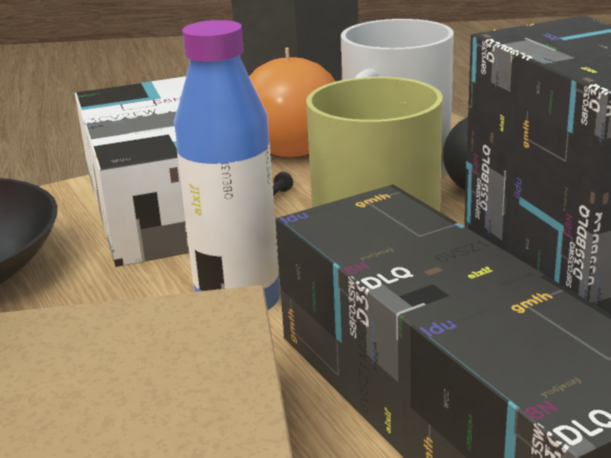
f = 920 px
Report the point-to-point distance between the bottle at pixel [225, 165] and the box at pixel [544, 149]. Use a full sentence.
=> The vector from the bottle at pixel [225, 165] to the box at pixel [544, 149] has a length of 16.6 cm.
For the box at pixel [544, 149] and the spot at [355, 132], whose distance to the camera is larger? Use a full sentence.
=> Of the pair the box at pixel [544, 149] and the spot at [355, 132], the one farther out is the spot at [355, 132].
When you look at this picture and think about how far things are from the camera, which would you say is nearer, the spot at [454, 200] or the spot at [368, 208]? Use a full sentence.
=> In this photo, of the spot at [454, 200] and the spot at [368, 208], the one closer to the camera is the spot at [368, 208].
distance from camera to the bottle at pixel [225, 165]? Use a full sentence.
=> The bottle at pixel [225, 165] is at a depth of 47.4 cm.
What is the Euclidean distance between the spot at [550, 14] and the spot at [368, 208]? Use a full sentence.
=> Going straight from the spot at [550, 14] to the spot at [368, 208] covers 366.0 cm.
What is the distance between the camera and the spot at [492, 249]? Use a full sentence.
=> Looking through the camera, the spot at [492, 249] is about 42.2 cm away.
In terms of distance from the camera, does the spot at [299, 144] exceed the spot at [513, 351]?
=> Yes
